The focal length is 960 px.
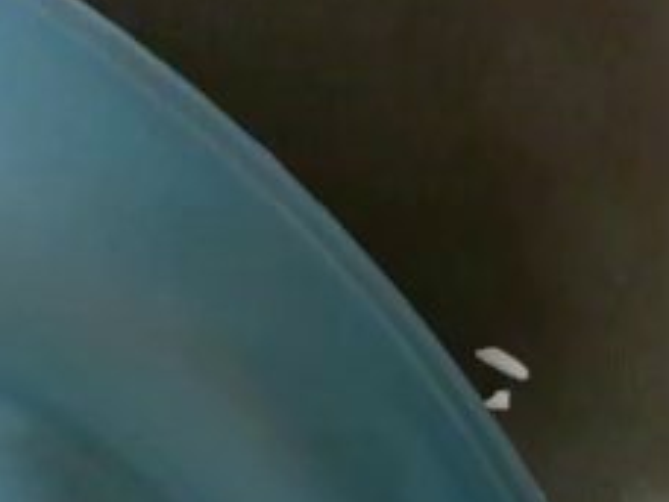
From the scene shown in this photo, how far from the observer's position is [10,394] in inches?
4.52

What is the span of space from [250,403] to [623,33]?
5.8 cm

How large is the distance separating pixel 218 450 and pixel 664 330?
0.169ft

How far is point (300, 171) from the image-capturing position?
111mm

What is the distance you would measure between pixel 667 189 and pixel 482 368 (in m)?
0.029

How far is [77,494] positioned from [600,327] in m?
0.061

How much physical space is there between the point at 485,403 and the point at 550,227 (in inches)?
0.84

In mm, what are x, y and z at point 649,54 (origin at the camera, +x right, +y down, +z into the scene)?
(35, -22, 104)

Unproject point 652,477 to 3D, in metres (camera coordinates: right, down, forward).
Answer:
(0.037, 0.026, 0.105)

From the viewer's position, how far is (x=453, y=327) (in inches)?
4.27

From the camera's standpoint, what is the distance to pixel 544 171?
0.349 ft

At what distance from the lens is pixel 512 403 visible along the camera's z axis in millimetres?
107

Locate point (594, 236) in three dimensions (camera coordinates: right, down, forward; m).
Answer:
(0.029, -0.002, 0.106)

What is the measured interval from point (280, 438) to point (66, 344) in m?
0.025

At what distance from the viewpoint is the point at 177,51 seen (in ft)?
0.372

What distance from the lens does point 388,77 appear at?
4.30 inches

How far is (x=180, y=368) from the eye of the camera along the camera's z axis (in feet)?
0.358

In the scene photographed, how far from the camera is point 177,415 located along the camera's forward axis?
4.33 inches
